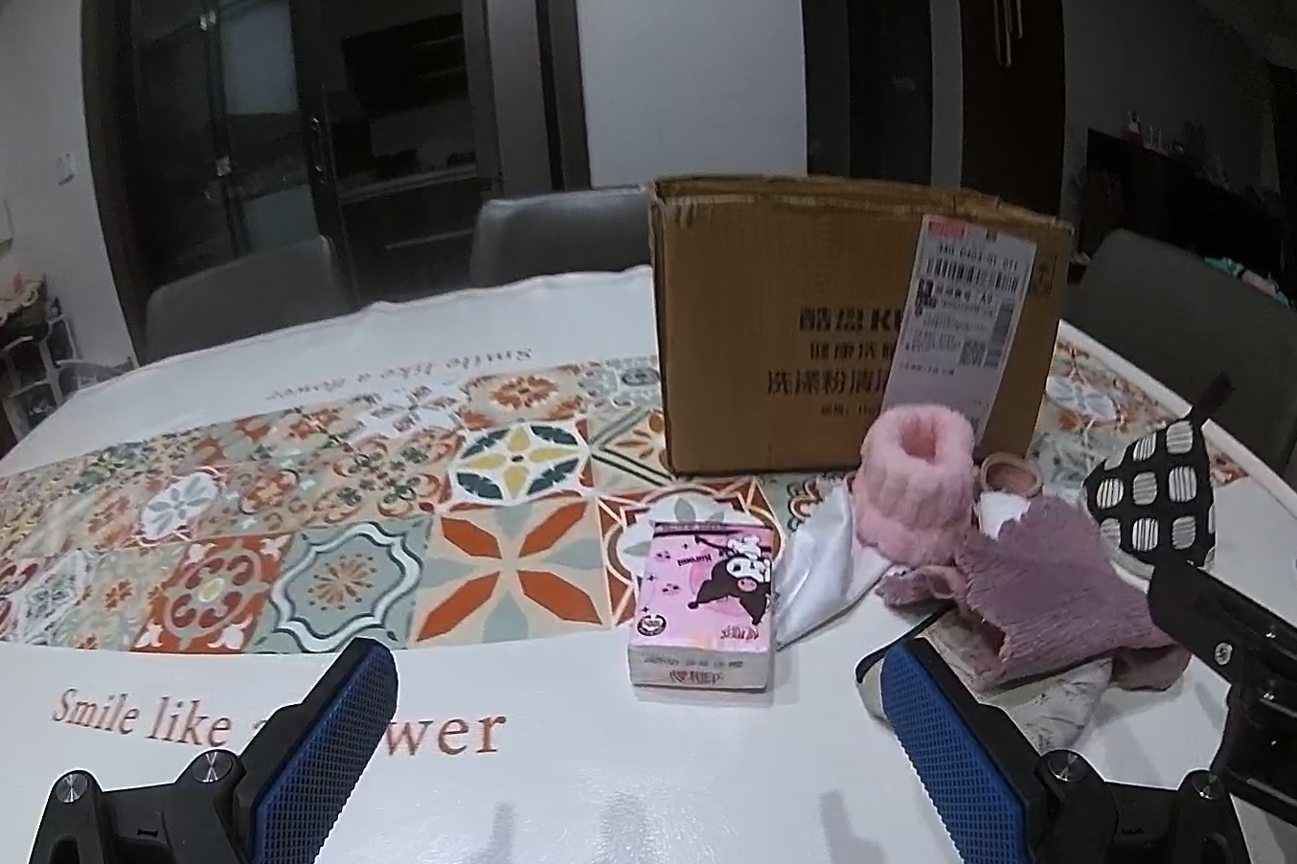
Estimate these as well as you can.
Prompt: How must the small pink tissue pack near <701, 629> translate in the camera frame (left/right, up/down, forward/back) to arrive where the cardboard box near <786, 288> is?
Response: 4.8cm right; 14.3cm up; 6.2cm forward

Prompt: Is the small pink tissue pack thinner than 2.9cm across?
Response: no

